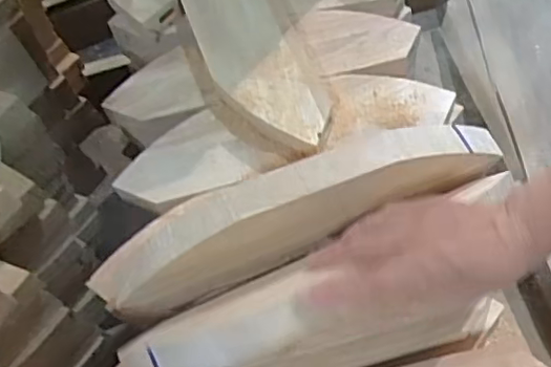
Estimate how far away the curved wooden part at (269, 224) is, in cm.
50.5
